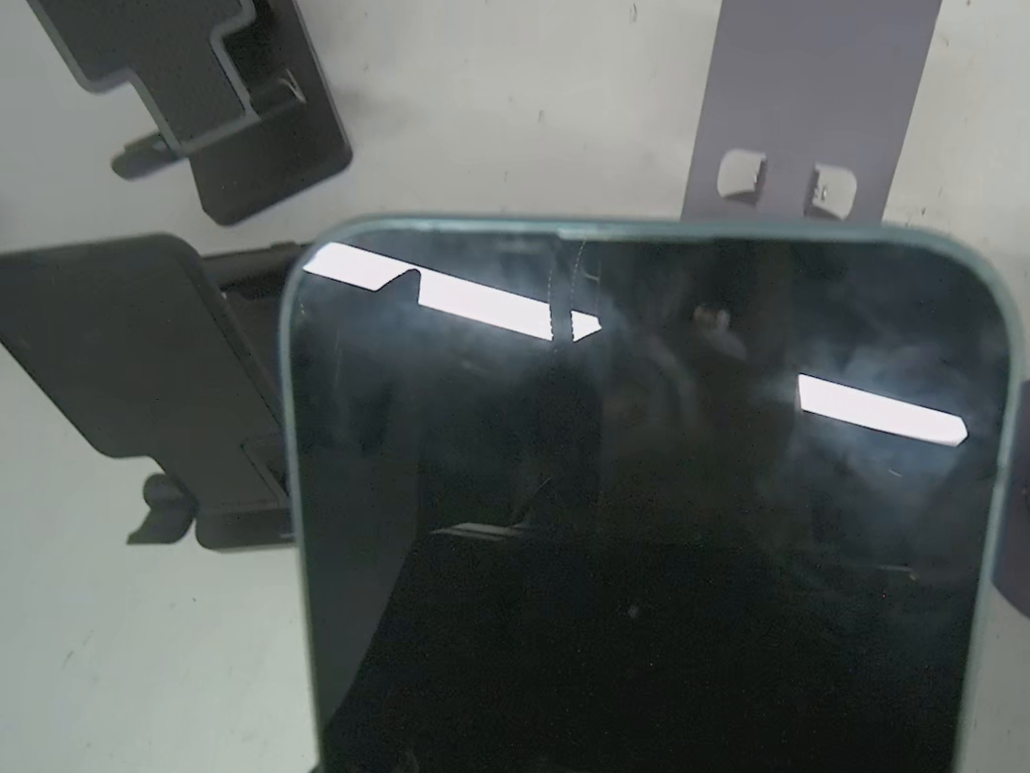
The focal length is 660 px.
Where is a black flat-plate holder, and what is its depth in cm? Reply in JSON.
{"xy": [820, 51], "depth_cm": 18.3}
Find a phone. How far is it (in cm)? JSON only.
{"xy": [648, 451], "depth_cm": 6.5}
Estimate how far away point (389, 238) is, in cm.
6.5
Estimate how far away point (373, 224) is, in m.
0.07
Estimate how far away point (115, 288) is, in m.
0.18
